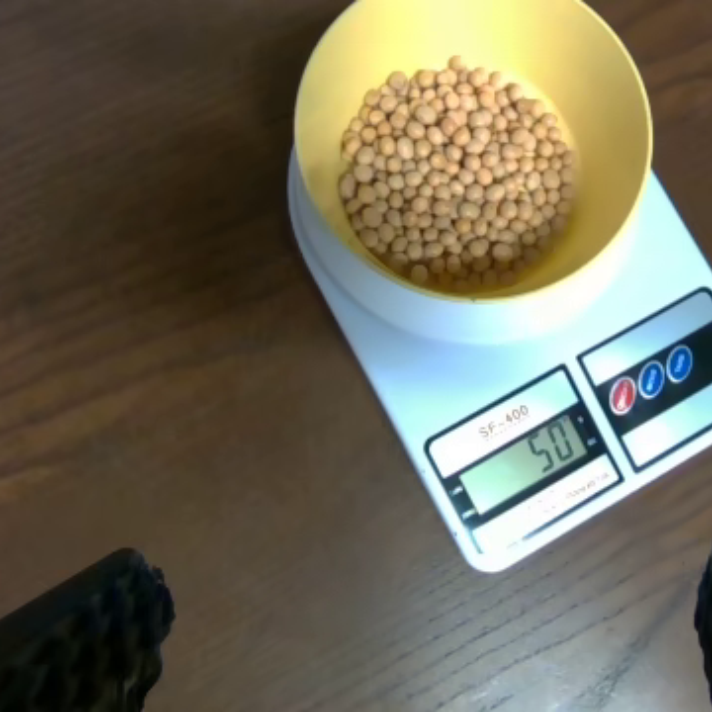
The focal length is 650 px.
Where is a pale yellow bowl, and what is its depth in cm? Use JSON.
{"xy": [540, 40], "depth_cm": 23.7}
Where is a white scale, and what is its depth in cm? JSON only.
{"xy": [544, 422], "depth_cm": 26.3}
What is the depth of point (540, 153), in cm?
25.1
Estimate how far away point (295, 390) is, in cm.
27.6
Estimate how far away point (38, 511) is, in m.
0.26
